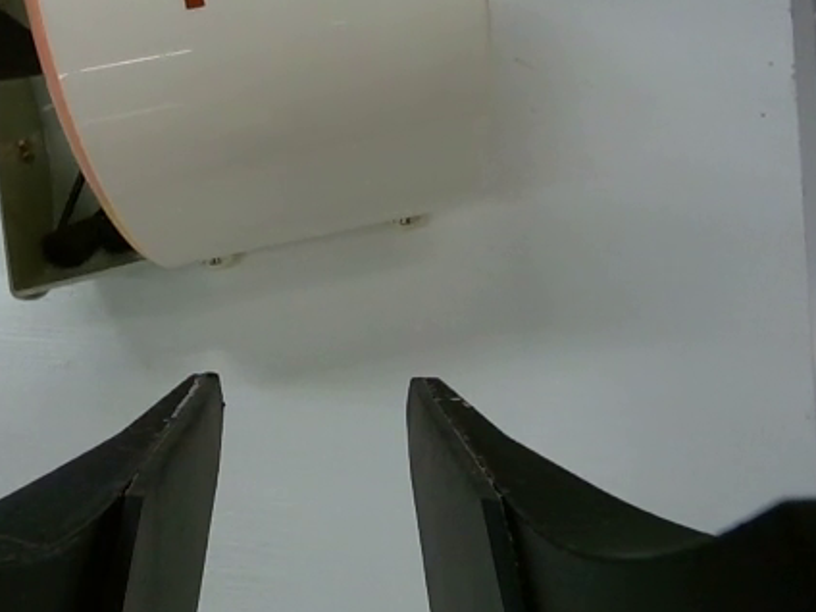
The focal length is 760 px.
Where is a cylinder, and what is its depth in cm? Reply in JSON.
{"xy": [260, 0], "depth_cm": 27.7}
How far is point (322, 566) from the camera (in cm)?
43.9
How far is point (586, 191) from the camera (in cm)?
48.7
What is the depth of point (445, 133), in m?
0.325
